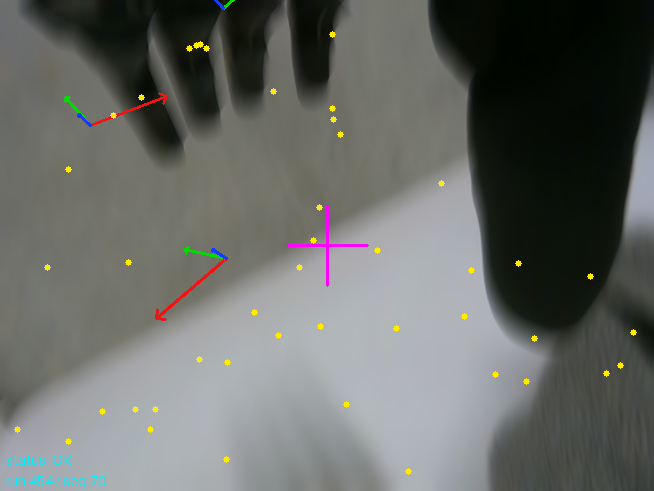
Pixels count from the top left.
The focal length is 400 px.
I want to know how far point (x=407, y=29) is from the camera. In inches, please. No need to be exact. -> 29in.
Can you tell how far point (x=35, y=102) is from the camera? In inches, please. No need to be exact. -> 22in.
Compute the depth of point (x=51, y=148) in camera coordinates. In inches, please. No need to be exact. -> 22in.
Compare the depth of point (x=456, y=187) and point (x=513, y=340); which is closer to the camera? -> Point (x=513, y=340).
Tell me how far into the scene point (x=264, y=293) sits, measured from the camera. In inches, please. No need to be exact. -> 26in.
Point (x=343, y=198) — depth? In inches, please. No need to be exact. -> 30in.
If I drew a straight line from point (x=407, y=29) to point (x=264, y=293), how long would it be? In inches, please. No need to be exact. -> 21in.
